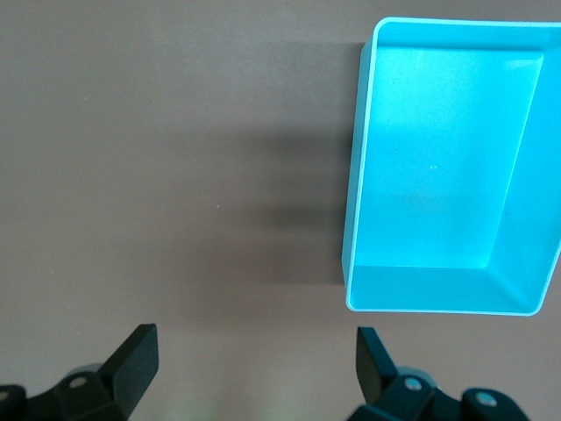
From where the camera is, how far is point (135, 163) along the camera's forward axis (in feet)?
1.515

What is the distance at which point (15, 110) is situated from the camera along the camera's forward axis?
0.439m

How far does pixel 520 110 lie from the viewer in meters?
0.432

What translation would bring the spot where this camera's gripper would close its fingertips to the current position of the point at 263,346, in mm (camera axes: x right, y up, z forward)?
(-21, -163, 397)

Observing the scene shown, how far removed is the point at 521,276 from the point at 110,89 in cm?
58.1

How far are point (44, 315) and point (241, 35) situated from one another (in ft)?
1.726

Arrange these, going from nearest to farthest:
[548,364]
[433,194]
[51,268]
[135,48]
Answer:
[135,48]
[433,194]
[51,268]
[548,364]

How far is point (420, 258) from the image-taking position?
19.78 inches

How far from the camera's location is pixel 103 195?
0.477m

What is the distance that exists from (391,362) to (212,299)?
0.448 meters

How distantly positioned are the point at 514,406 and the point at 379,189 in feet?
1.282

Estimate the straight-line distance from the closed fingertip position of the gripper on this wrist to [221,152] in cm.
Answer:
33.2

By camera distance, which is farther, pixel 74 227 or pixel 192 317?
pixel 192 317

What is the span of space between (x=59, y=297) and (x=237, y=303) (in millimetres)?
284

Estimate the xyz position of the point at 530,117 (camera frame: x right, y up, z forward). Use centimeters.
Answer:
(31.6, 12.0, 42.8)

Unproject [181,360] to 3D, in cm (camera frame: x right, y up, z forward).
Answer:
(-17.3, -25.3, 57.3)

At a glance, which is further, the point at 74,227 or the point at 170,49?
the point at 74,227

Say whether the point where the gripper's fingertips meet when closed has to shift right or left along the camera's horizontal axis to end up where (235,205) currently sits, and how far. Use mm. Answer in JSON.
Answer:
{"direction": "left", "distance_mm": 56}

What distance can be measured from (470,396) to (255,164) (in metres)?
0.392

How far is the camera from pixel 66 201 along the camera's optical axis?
480 mm

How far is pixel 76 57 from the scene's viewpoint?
16.46 inches

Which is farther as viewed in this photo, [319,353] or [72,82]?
[319,353]

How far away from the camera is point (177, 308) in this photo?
537 millimetres

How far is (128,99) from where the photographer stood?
0.434 meters

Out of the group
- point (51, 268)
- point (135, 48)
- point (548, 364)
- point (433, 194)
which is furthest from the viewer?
point (548, 364)

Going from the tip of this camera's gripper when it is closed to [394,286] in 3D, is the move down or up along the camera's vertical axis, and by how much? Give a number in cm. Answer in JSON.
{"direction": "down", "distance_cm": 4.1}

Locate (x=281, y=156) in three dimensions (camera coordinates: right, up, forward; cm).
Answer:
(-0.1, 7.4, 45.7)
